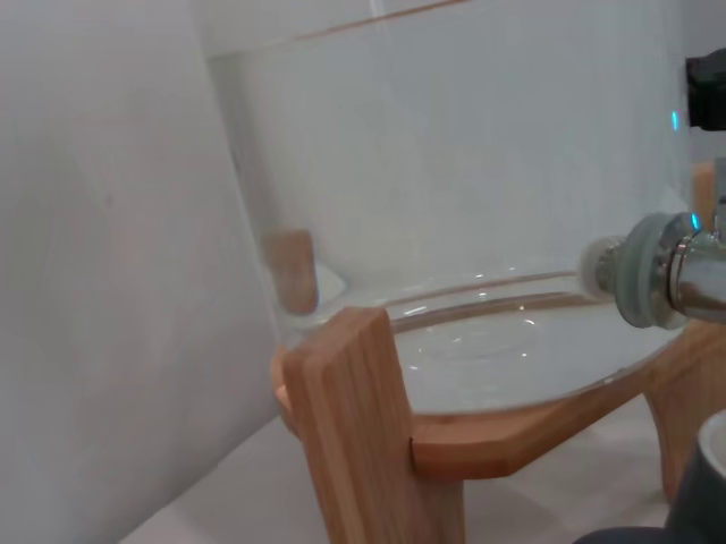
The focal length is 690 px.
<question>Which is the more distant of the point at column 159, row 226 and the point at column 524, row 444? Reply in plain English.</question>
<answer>The point at column 159, row 226, by depth.</answer>
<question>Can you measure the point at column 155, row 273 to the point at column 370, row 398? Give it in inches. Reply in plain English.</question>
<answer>Around 9.1 inches, point to point.</answer>
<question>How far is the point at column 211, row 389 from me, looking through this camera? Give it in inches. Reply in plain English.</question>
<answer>The depth is 16.3 inches.</answer>
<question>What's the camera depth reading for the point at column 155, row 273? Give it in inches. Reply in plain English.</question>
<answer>15.0 inches from the camera.</answer>
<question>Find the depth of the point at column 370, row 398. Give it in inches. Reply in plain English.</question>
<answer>The camera is 7.1 inches from the point at column 370, row 398.</answer>
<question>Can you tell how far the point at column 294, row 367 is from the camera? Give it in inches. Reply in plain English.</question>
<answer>It's 6.6 inches away.</answer>
